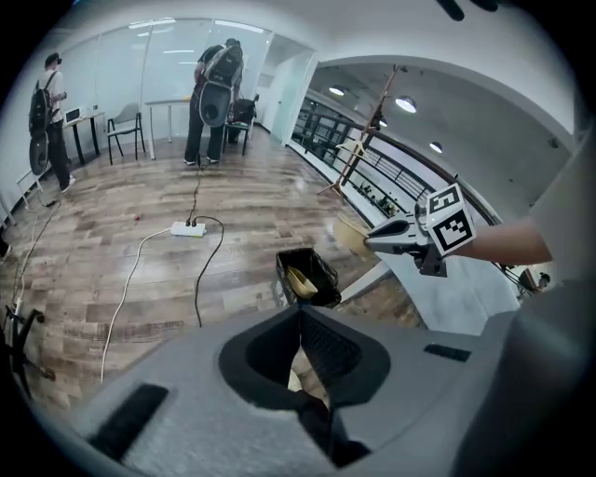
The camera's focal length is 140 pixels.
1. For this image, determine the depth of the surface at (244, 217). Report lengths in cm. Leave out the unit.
101.8
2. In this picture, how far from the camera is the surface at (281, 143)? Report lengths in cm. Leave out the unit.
311.7
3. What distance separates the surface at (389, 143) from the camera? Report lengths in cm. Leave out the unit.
128.0
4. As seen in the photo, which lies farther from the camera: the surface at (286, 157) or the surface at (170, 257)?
surface at (286, 157)
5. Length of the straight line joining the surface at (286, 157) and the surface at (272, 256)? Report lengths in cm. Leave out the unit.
219.5
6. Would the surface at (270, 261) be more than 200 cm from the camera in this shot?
No.
